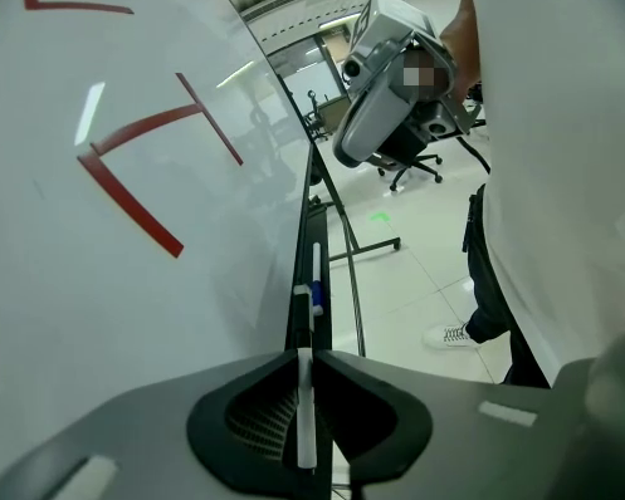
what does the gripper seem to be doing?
it seems to be picking up or putting down a marker on the whiteboard's ledge.
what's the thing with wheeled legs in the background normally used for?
sitting on
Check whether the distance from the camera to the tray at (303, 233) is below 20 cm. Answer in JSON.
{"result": false}
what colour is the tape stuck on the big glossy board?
red
